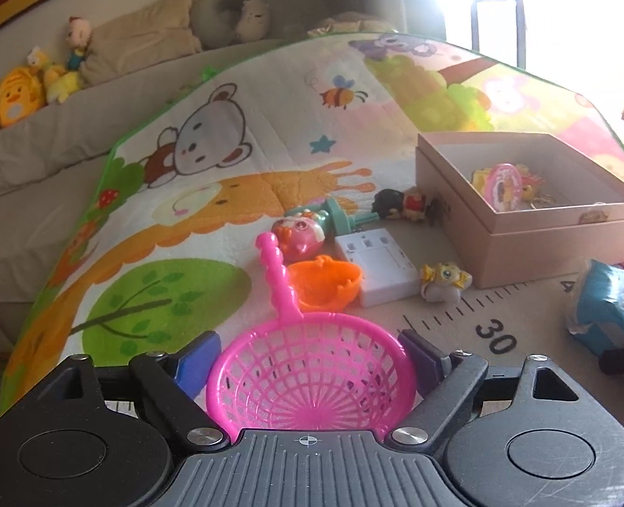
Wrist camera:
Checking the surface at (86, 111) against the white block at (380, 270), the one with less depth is the white block at (380, 270).
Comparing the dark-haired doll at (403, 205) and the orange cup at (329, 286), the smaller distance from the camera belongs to the orange cup.
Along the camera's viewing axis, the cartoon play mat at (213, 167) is 60.6 cm out.
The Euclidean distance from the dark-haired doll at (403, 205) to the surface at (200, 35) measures 114.2 cm.
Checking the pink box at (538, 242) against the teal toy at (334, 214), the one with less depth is the pink box.
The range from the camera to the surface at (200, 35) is 104.0 cm.
